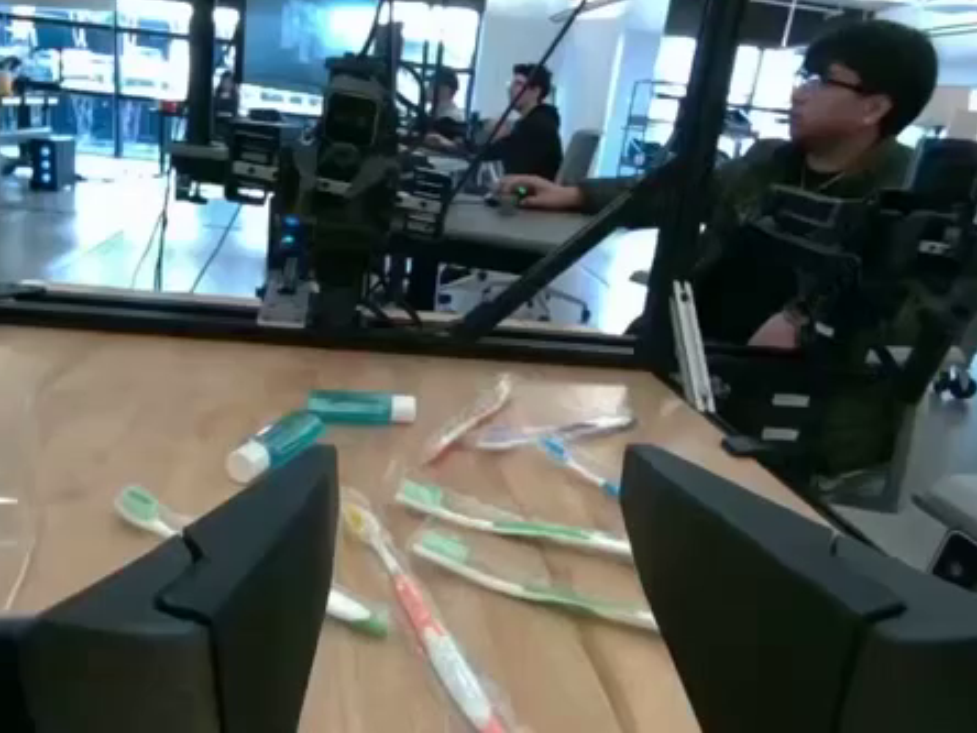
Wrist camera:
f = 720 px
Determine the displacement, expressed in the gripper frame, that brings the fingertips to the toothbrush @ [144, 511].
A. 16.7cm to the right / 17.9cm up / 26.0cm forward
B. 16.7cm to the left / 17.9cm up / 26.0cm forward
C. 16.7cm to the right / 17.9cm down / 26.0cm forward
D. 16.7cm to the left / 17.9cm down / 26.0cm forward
D.
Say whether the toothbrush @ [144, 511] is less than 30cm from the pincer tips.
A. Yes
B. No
B.
